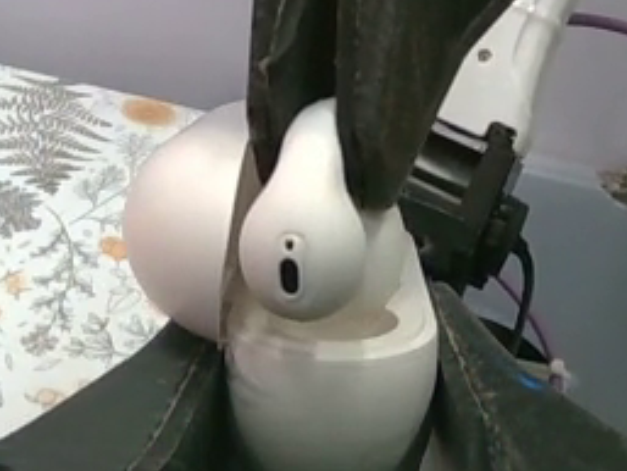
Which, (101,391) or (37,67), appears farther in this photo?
(37,67)

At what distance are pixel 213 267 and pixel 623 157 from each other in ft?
2.492

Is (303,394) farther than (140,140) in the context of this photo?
No

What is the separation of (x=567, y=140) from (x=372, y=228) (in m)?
0.731

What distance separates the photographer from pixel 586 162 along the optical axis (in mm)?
814

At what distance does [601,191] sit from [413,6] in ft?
2.400

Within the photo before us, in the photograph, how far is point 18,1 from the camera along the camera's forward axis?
2.429 ft

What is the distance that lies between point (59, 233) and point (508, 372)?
1.642ft

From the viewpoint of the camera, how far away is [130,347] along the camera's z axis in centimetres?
50.7

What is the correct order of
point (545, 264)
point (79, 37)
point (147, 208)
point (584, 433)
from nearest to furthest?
1. point (584, 433)
2. point (147, 208)
3. point (545, 264)
4. point (79, 37)

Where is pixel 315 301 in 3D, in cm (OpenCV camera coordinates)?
(0.0, 0.7, 10.3)

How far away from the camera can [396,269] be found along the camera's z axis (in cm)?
11.2

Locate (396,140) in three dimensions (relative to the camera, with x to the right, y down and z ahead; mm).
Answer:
(9, -10, 100)

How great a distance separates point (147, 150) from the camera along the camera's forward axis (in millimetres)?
675

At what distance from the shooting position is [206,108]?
2.588 feet

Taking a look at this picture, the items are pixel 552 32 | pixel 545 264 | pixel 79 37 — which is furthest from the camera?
pixel 79 37

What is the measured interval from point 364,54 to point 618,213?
71.5 cm

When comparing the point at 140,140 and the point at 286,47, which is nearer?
the point at 286,47

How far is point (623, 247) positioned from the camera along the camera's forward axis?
0.724 meters

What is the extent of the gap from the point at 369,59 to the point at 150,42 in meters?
0.688

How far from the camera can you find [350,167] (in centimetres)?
9.9

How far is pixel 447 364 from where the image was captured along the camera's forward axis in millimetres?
109

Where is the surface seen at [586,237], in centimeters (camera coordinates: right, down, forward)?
(20.8, 0.2, 72.2)
